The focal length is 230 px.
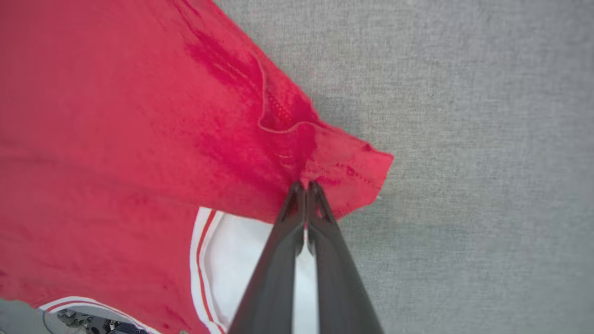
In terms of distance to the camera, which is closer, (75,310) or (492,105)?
(492,105)

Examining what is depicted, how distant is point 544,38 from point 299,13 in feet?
0.41

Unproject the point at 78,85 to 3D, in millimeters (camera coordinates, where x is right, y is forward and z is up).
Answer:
(-126, 127, 47)

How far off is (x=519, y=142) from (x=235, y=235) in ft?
0.56

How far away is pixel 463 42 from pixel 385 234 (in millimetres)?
111

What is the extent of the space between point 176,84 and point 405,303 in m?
0.20

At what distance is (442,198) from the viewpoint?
0.13m

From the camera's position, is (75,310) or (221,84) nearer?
(221,84)

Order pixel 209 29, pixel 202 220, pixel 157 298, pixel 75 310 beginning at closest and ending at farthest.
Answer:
pixel 209 29, pixel 202 220, pixel 157 298, pixel 75 310

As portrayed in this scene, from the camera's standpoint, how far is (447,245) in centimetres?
13.6

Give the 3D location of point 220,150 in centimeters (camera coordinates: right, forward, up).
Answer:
(-4.2, 12.8, 0.9)

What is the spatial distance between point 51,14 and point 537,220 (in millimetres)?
302

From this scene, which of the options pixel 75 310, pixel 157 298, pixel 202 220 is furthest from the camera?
pixel 75 310

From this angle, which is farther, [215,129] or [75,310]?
[75,310]

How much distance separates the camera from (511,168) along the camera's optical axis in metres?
0.12

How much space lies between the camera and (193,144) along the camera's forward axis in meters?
0.13

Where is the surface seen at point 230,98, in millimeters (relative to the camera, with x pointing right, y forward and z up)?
(-35, 121, 36)

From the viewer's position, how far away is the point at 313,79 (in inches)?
4.70

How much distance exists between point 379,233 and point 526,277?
3.77 inches

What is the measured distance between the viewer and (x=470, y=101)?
116 millimetres

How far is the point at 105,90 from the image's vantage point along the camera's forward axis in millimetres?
126

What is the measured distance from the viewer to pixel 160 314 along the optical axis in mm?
167

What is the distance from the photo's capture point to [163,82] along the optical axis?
122mm
